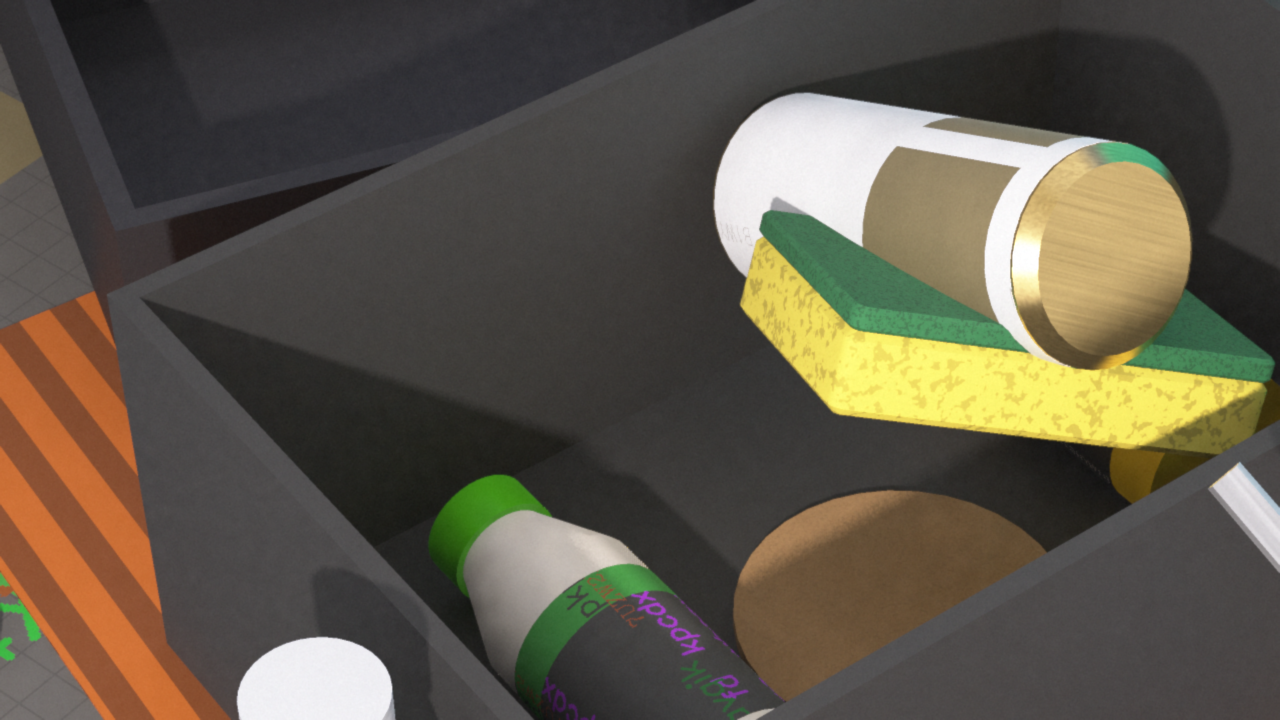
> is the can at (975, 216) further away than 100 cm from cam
No.
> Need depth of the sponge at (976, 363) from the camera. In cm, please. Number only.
73.9
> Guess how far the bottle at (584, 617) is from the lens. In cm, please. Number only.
77.0
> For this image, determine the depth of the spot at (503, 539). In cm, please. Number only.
79.8
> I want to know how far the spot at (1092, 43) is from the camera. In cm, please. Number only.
89.5
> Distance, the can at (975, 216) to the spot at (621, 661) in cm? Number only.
13.4
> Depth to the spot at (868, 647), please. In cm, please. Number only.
81.5
